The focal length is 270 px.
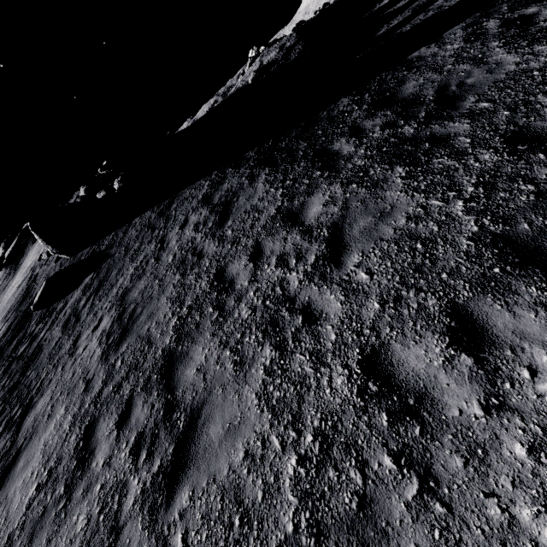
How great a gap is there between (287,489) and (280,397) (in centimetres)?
99

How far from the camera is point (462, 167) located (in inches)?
173

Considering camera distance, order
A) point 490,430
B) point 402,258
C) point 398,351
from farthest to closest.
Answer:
point 402,258 > point 398,351 > point 490,430

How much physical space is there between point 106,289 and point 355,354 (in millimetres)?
9396

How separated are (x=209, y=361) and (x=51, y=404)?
541cm

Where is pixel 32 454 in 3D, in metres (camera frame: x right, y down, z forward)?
(-5.50, 4.12, 6.23)

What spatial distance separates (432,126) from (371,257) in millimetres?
3386

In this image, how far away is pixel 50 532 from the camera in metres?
4.53

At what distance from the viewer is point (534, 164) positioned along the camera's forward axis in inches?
147

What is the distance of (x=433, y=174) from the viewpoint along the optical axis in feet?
15.2

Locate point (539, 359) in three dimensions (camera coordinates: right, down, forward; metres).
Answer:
(2.43, 0.78, 2.50)

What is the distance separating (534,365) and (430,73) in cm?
737

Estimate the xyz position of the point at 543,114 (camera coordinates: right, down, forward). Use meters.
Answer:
(4.11, -2.42, 4.17)

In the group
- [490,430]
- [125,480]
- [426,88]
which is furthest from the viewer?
[426,88]

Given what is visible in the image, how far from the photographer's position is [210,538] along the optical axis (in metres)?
3.10

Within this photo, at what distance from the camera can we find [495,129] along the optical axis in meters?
4.51

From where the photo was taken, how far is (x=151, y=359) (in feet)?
19.3

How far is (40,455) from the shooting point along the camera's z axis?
19.6ft

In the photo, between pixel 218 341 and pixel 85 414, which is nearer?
pixel 218 341

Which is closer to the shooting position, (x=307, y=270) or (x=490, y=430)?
(x=490, y=430)

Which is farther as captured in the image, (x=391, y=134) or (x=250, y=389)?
(x=391, y=134)

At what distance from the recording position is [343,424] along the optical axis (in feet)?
10.1

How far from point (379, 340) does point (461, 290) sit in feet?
3.69
